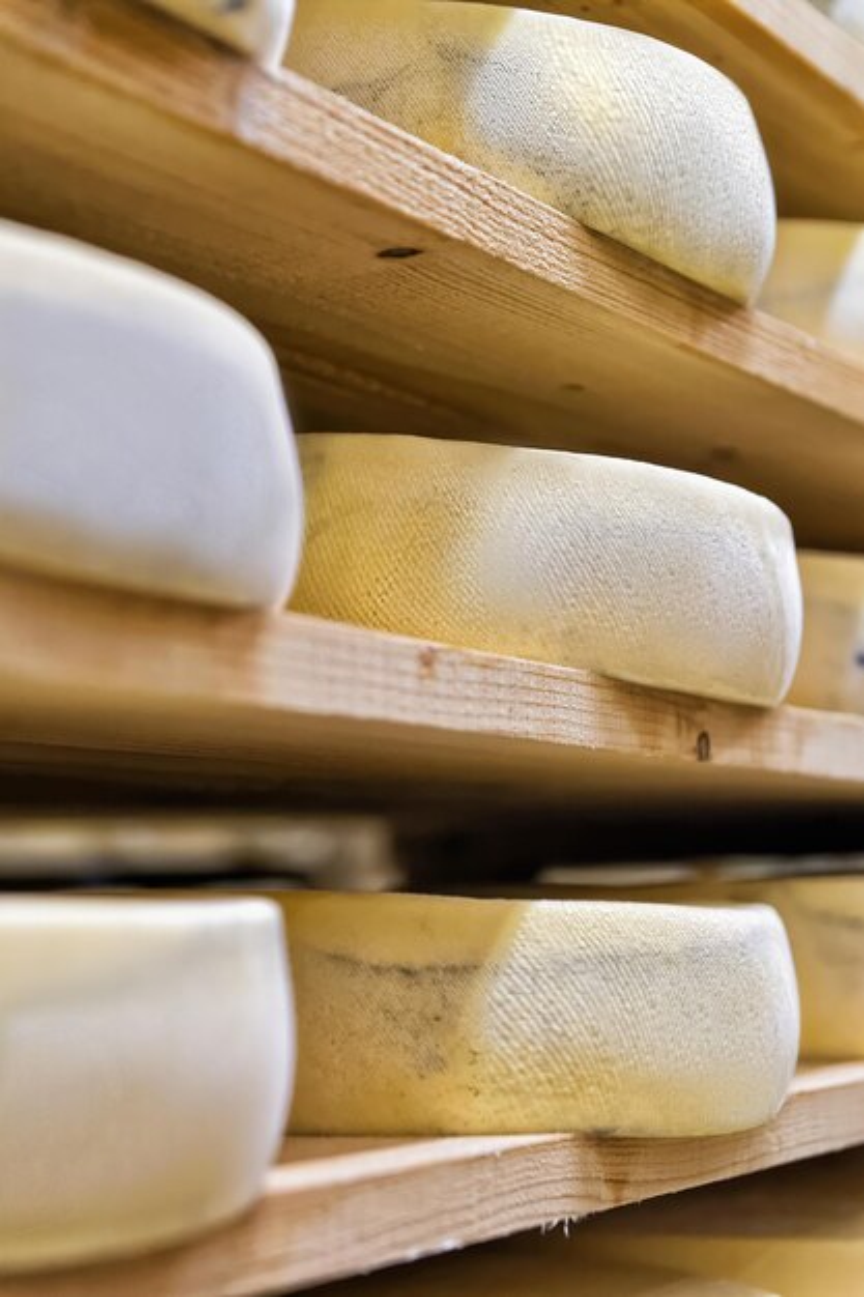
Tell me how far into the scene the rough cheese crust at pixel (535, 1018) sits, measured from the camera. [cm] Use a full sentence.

From the lens, the rough cheese crust at pixel (535, 1018) is about 112.1 centimetres away.

